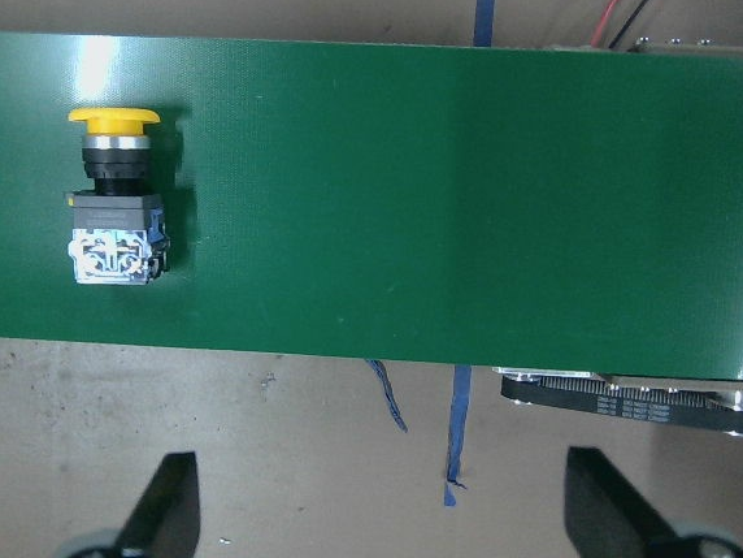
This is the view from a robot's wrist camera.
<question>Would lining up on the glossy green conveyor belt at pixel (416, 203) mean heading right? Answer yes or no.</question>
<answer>yes</answer>
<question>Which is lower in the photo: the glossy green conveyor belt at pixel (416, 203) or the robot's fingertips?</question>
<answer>the robot's fingertips</answer>
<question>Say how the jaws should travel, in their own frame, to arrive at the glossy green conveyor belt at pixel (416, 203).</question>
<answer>right: 0.027m, up: 0.063m, forward: 0.137m</answer>
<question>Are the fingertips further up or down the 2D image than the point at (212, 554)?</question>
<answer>up</answer>
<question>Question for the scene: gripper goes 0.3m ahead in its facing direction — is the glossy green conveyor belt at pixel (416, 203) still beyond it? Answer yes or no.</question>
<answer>no</answer>
